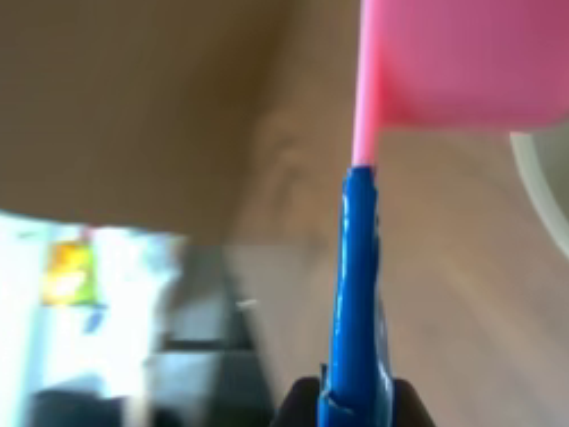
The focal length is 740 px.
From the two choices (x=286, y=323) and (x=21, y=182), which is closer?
(x=286, y=323)

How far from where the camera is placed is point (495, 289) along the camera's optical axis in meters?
0.39

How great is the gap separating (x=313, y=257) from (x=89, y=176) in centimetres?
38.3

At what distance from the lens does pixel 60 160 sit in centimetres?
92.7

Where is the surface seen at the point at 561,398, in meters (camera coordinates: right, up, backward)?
(0.128, -0.085, -0.336)

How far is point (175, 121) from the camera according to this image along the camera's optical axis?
0.93 metres

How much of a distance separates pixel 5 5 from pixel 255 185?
0.35 m

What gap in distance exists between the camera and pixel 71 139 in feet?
3.00

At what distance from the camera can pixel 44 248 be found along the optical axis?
2590 millimetres

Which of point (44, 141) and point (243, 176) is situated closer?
point (44, 141)

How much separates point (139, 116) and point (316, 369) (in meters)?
0.42

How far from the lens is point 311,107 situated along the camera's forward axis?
740 millimetres

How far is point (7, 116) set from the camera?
0.89m

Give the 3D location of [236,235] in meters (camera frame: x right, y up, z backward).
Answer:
(-0.060, -0.026, -0.986)

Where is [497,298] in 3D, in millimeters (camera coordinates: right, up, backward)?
(115, -45, -391)

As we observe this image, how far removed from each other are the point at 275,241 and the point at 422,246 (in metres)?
0.35

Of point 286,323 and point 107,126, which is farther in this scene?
point 107,126

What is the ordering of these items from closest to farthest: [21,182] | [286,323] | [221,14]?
[286,323] → [221,14] → [21,182]

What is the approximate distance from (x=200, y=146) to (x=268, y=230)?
0.17 metres

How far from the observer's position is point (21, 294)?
2.64 meters

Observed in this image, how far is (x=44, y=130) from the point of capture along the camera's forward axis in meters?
0.91

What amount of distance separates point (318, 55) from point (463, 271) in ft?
1.21

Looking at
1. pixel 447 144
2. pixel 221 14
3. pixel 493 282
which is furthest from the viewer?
pixel 221 14
